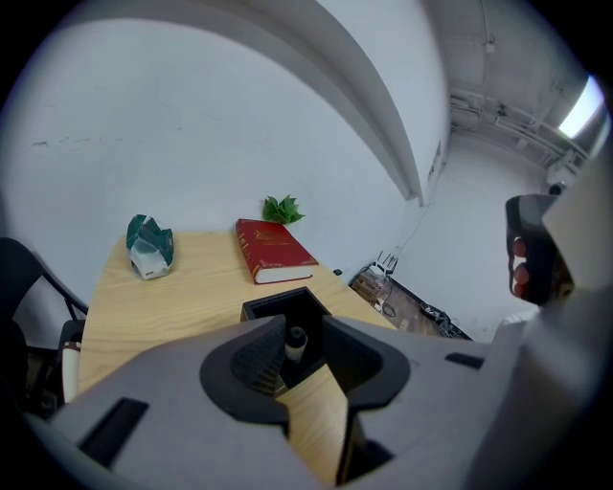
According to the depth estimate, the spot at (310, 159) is 0.554 m from the camera.
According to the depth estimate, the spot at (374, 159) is 0.825 m from the camera.
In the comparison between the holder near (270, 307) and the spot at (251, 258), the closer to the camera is the holder near (270, 307).
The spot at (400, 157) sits 0.938 m from the camera.
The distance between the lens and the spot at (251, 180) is 0.454 m.
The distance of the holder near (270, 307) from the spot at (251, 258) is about 0.201 m.
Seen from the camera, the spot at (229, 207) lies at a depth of 0.453 m.
